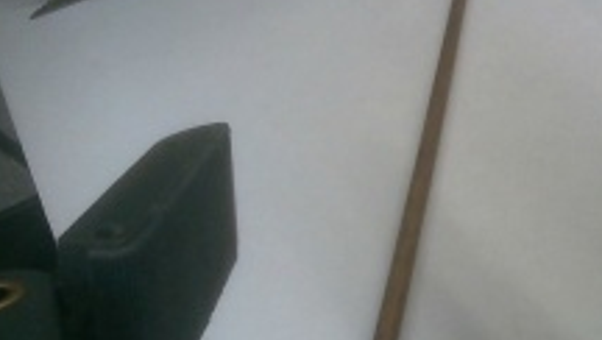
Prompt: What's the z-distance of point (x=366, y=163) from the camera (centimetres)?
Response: Measured from the camera, point (x=366, y=163) is 19.4 centimetres away.

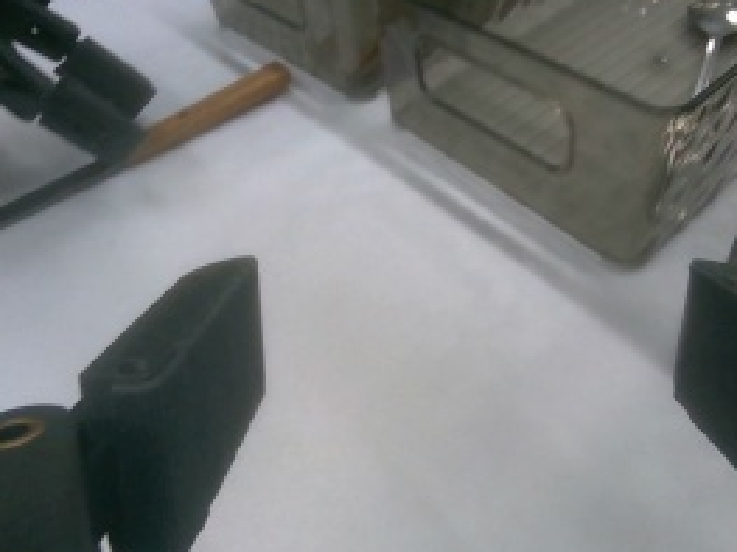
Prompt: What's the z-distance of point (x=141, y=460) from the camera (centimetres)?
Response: Measured from the camera, point (x=141, y=460) is 6.8 centimetres away.

